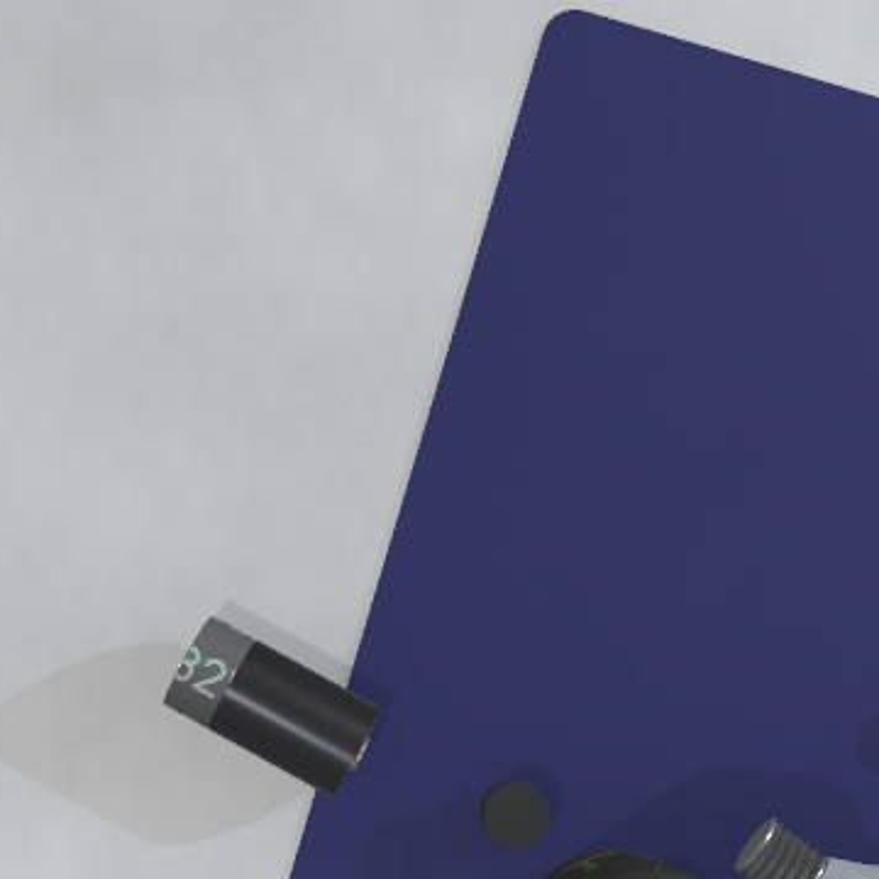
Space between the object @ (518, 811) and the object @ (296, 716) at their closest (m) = 0.033
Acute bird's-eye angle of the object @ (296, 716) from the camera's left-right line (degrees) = 28
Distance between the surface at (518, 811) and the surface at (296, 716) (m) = 0.062
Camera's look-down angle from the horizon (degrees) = 83
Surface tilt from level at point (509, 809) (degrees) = 0
